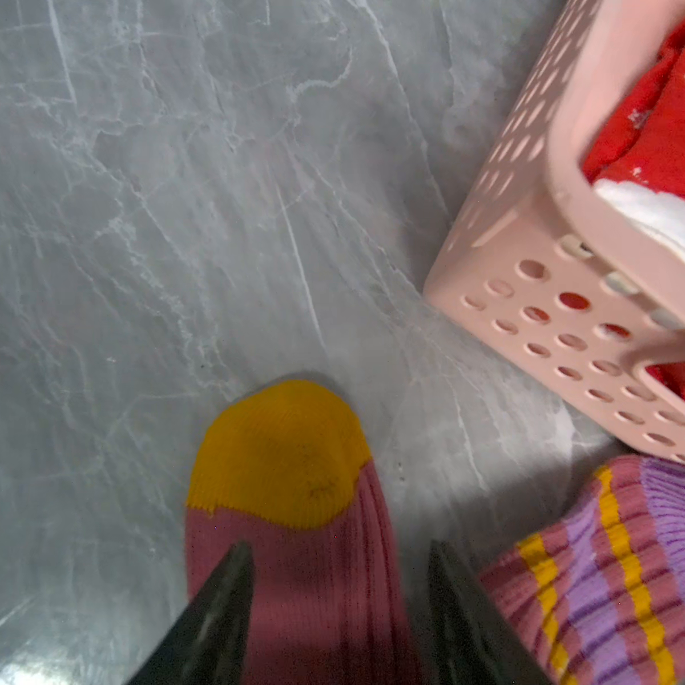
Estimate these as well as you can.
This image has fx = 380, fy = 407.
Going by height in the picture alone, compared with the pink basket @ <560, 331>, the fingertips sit lower.
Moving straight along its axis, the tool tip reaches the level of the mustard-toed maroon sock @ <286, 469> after 3 centimeters.
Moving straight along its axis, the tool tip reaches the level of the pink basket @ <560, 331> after 5 centimeters.
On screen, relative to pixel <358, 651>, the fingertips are higher.
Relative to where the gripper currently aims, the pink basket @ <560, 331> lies 7 centimeters right and 4 centimeters up.
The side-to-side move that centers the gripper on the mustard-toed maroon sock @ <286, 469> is 2 centimeters left.
